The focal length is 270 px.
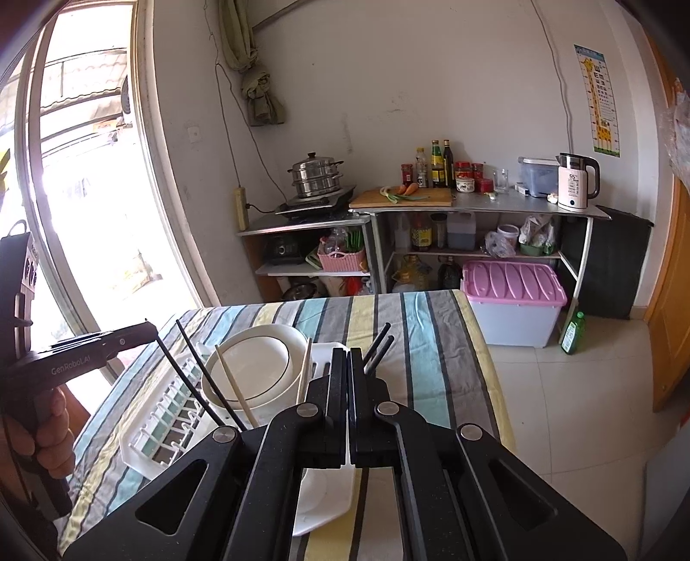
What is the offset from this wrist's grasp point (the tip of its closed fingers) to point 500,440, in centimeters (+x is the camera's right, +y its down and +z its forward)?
(18.3, 13.9, 10.3)

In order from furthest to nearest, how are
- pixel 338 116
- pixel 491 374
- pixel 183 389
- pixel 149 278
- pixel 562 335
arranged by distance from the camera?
pixel 149 278, pixel 338 116, pixel 562 335, pixel 183 389, pixel 491 374

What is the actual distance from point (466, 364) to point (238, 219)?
132.3 cm

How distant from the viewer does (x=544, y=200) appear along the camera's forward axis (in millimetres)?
904

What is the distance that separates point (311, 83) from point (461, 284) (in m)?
1.44

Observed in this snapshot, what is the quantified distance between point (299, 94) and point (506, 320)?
1691mm

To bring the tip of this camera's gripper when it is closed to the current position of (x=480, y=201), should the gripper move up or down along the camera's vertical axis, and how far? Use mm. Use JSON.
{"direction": "up", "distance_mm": 413}

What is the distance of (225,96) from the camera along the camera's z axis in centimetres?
109.0

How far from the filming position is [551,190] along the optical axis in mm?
908

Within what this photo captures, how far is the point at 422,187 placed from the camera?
1322 millimetres

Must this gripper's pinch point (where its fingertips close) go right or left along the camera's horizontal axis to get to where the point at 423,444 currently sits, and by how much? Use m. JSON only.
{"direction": "right", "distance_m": 0.021}

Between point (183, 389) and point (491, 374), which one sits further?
point (183, 389)

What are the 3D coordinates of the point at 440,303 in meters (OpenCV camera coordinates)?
(0.184, 0.027, 0.481)

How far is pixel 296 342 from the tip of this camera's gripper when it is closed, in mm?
226

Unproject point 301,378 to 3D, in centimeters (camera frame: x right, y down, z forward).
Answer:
(-4.7, 10.2, 29.0)

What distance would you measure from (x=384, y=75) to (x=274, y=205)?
105.4cm

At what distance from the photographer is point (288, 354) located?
32.7 centimetres

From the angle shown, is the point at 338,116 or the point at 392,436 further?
the point at 338,116

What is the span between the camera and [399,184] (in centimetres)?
140.1

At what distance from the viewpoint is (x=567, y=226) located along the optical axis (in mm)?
1023

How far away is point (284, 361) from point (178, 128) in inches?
48.69

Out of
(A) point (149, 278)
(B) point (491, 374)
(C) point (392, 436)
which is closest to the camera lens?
(C) point (392, 436)

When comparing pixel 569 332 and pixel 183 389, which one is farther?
pixel 569 332

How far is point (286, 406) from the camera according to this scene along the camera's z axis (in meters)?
0.28

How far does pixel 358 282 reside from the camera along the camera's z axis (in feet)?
4.97

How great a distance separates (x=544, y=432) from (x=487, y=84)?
1668 mm

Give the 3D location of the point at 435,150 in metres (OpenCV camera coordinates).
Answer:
(0.484, -0.726, 1.197)
